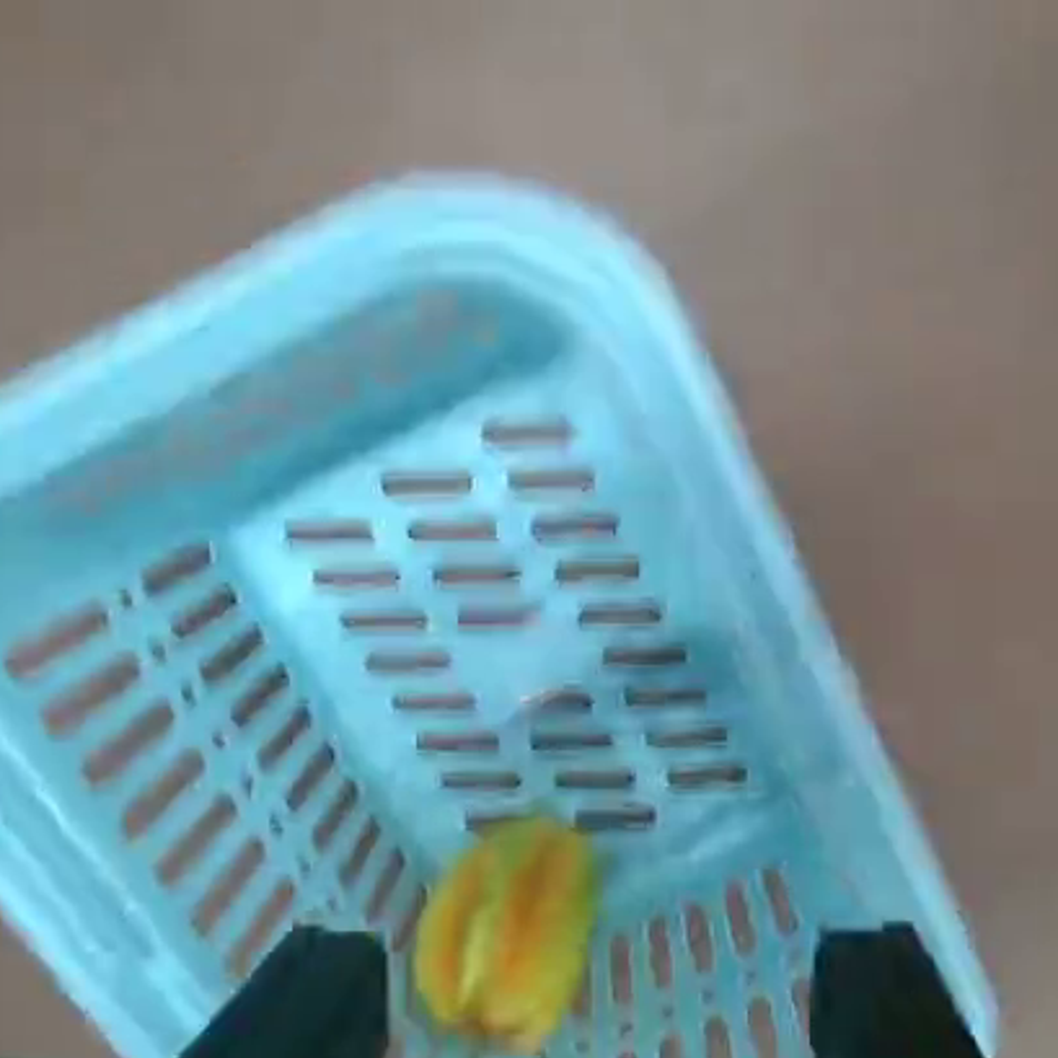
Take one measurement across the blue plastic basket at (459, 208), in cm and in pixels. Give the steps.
True size: about 23.6 cm
Opposite edges: (59, 982), (814, 593)
Size in pixels = sqrt((814 - 59)^2 + (982 - 593)^2) = 849 px
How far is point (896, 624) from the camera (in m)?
0.447
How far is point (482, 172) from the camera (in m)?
0.381
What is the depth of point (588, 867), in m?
0.444
